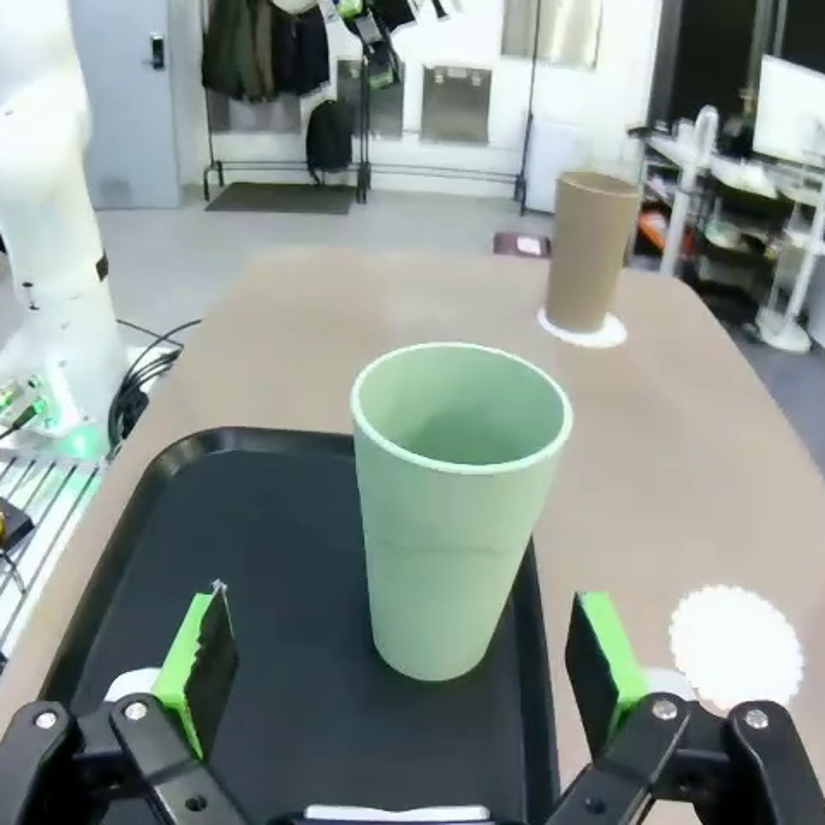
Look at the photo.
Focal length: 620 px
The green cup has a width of 7 centimetres.
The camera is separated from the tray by 37 centimetres.
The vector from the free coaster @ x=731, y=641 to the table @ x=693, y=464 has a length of 17 centimetres.
